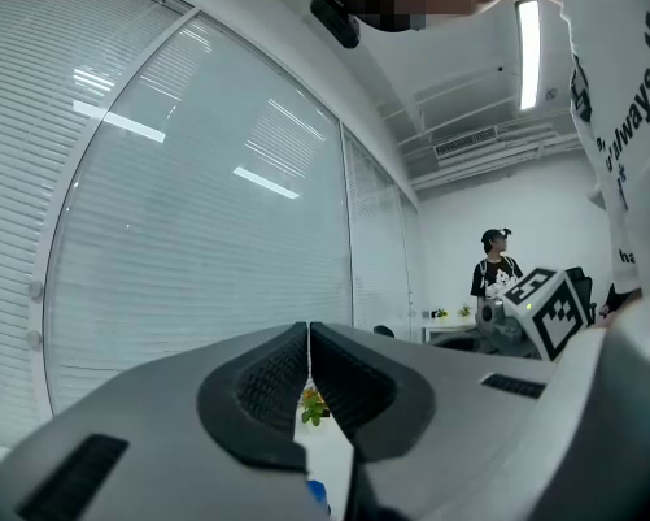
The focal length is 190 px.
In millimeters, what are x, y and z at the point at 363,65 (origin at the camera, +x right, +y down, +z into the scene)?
(439, -1866, 1346)

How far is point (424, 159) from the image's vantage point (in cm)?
245.0

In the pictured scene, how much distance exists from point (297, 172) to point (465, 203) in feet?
8.473

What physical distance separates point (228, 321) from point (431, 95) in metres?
2.692

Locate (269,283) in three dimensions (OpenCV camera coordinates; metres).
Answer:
(-0.176, 0.077, 0.612)

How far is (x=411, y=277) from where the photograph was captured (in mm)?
1885

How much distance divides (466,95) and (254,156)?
256.0 centimetres

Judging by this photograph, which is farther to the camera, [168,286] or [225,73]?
[225,73]

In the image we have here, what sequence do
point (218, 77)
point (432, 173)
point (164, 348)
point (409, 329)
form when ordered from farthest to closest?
point (432, 173) > point (409, 329) > point (218, 77) > point (164, 348)

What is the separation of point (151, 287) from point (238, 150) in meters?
0.482

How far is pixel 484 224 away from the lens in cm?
217.8

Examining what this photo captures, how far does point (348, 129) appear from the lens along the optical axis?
115.5 cm

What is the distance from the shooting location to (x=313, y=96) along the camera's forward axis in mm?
887

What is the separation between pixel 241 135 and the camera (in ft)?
1.786

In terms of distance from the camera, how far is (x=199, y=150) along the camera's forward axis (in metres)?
0.432

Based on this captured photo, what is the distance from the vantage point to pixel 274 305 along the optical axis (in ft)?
2.040

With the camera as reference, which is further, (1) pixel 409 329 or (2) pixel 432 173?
(2) pixel 432 173
